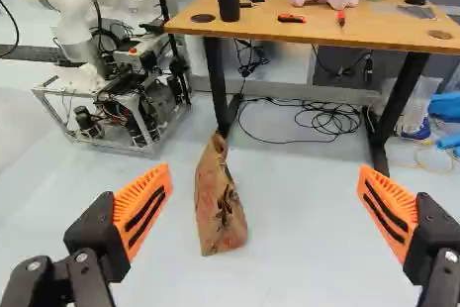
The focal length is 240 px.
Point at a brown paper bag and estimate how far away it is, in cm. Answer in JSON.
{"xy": [218, 207], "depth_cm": 78.4}
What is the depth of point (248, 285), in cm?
84.5
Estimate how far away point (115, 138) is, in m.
1.34
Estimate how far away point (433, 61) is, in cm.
136.4
